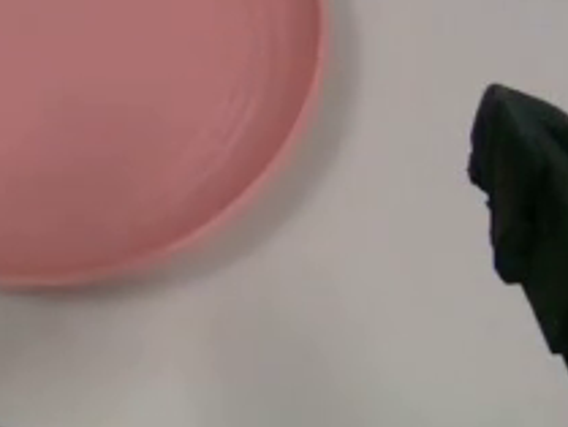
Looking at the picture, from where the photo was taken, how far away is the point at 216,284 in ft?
0.811

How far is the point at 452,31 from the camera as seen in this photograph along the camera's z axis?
0.932 feet

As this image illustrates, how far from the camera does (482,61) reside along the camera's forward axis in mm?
282

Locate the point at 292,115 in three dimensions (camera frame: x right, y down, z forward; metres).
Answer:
(0.001, -0.027, 0.246)

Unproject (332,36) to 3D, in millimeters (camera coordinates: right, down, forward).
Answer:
(14, -54, 277)

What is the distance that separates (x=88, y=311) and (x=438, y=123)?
0.116 metres

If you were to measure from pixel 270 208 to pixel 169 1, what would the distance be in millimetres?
72

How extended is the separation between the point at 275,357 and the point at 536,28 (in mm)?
131

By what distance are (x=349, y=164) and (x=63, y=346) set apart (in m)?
0.096

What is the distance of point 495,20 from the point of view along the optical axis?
0.287m

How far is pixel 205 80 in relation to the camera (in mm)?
262

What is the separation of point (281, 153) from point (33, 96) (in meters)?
0.078

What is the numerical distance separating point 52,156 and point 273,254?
69mm

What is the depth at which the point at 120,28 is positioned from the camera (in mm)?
267

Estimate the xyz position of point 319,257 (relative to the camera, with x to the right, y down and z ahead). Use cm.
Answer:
(0.8, 1.2, 25.4)

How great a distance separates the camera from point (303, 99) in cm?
24.7

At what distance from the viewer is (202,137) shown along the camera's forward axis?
25.7 centimetres

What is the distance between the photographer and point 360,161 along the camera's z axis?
0.265 meters
